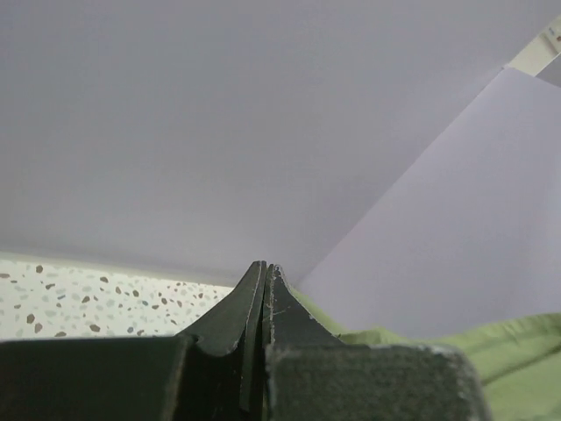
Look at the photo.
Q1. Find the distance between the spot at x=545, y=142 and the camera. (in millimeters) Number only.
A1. 749

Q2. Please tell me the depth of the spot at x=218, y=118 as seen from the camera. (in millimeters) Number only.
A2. 674

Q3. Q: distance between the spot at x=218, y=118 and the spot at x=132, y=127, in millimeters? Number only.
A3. 160

